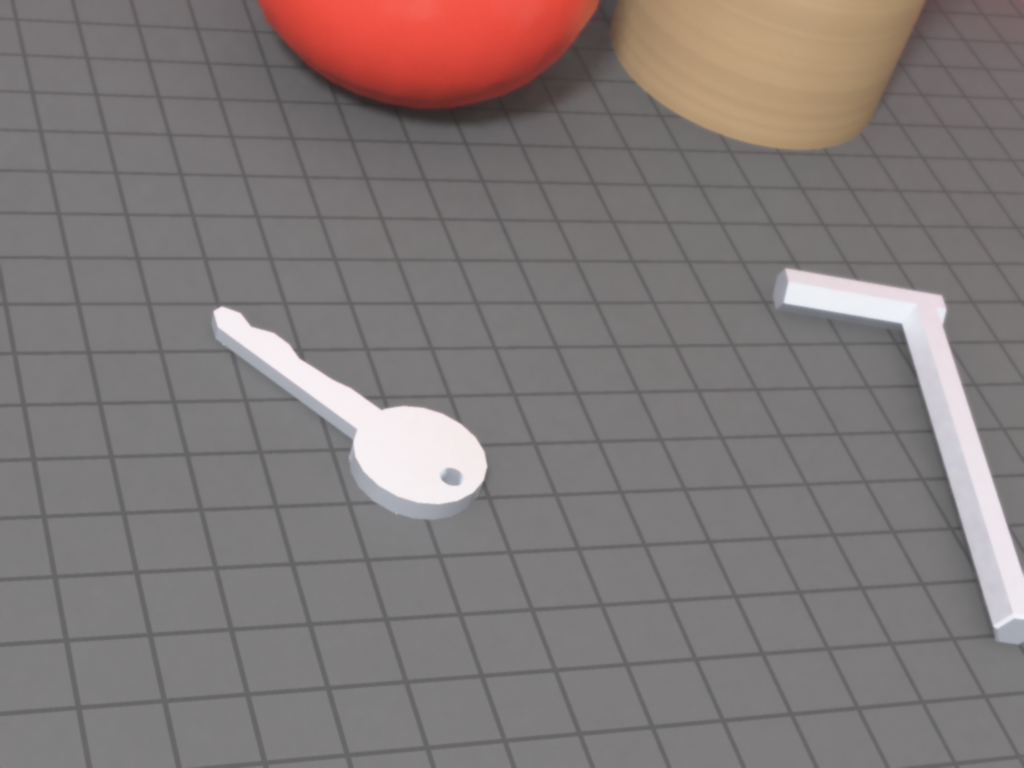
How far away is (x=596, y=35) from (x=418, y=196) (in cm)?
7.9

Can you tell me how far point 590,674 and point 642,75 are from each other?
163 millimetres

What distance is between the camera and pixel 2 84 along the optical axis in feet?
1.189

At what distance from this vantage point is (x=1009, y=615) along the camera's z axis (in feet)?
1.042

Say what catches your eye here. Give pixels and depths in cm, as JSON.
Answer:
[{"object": "key", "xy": [385, 440], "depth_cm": 31.4}]

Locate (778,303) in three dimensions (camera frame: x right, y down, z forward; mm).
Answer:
(49, -15, 372)

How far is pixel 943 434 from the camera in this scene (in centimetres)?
35.0

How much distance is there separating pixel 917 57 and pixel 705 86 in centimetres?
7.5

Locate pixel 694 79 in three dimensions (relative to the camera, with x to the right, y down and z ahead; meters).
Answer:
(0.037, -0.062, 0.408)

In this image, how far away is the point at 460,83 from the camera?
366mm

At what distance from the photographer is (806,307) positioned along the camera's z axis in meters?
0.370

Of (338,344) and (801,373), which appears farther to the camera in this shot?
(801,373)

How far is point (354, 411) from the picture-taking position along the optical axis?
31.8 cm

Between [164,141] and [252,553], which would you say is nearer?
[252,553]

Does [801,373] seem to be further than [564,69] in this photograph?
No

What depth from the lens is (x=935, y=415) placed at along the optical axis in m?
0.354

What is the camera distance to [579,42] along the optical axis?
1.393 ft

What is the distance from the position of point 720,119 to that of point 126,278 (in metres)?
0.137
